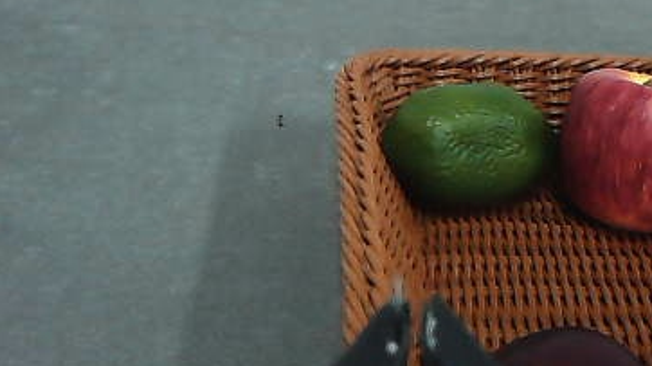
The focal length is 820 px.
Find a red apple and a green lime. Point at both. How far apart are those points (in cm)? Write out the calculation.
Red apple: pixel (640, 134), depth ≈ 34.2 cm
Green lime: pixel (467, 146), depth ≈ 35.5 cm
Gap across the image ≈ 7.2 cm
Depth gap = 35.5 − 34.2 = 1.3 cm
Distance = √(gap across the image² + depth gap²) = √(7.2² + 1.3²) = 7.3 cm
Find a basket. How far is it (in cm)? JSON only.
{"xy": [528, 265], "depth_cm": 35.0}
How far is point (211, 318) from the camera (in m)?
0.324
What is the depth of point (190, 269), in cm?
34.8
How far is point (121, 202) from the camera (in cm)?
39.0
